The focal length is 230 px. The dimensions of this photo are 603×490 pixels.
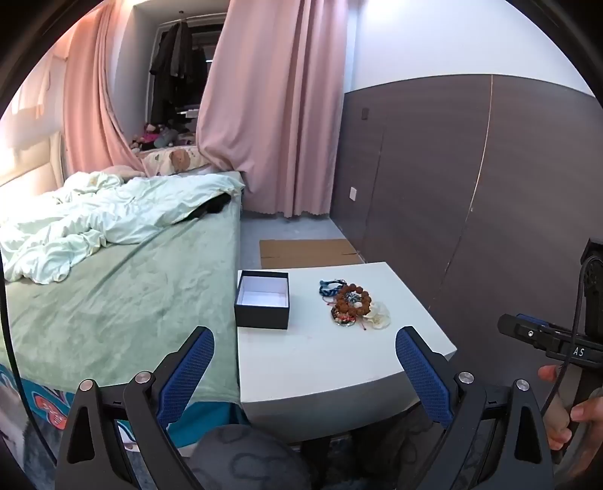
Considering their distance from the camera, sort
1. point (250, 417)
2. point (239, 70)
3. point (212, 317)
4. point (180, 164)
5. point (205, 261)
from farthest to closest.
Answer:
point (180, 164) > point (239, 70) > point (205, 261) > point (212, 317) > point (250, 417)

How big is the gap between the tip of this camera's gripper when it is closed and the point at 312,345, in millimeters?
311

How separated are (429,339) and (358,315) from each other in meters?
0.172

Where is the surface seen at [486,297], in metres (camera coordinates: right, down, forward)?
(0.641, 0.125, 0.618)

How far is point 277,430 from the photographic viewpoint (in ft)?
1.313

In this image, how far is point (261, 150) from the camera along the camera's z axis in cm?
163.5

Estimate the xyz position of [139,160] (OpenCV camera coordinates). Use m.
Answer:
(-1.383, -0.856, 1.463)

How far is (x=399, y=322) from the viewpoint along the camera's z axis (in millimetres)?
479

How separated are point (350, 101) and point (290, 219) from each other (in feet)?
3.847

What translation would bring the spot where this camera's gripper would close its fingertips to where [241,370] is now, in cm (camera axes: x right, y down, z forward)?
(-10.5, 14.8, 22.1)

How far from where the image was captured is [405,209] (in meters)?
1.077

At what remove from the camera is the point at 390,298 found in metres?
0.551

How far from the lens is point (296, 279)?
0.589 meters

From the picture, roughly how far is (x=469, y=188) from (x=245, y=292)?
0.832 metres

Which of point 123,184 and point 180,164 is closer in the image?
point 123,184

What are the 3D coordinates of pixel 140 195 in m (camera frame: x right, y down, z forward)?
(-0.890, -0.364, 1.000)

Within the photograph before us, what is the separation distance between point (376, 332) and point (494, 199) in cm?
61.2

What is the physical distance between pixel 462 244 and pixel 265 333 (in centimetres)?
77.0

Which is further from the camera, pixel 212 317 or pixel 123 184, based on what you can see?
pixel 123 184

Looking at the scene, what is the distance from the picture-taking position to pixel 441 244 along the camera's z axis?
0.853 metres

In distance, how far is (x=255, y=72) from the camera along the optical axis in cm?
126.8

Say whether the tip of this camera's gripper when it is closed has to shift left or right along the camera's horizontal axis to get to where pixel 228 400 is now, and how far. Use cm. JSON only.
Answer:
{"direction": "left", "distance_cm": 11.8}

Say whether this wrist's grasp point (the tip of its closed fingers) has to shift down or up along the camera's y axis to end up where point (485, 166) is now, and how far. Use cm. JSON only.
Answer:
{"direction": "up", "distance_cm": 36.7}

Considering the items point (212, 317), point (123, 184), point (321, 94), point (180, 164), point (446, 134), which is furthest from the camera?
point (180, 164)

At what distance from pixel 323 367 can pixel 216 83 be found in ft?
6.026

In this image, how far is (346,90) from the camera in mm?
1553
